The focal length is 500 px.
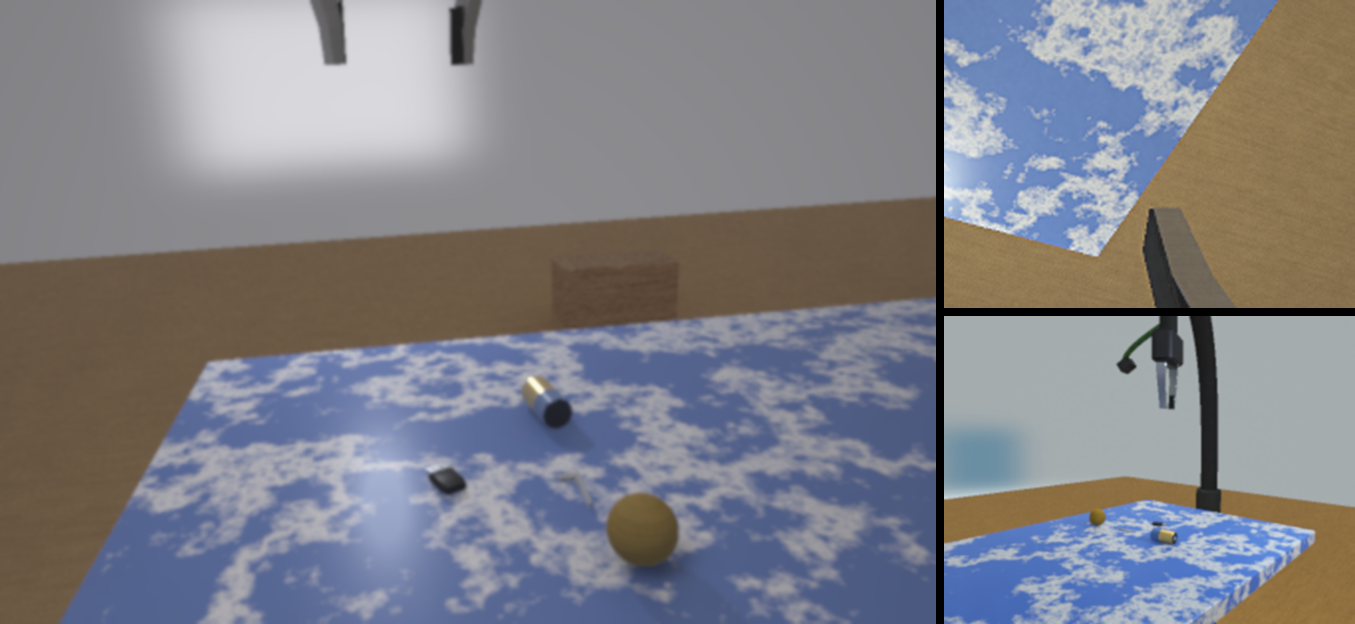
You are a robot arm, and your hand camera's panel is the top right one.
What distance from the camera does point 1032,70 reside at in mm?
399

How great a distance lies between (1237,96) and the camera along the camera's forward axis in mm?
1374

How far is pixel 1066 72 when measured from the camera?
1.337 feet

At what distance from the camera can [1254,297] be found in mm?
1938

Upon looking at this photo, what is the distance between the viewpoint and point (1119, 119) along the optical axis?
45.0cm

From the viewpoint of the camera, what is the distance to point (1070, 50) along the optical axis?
0.396m
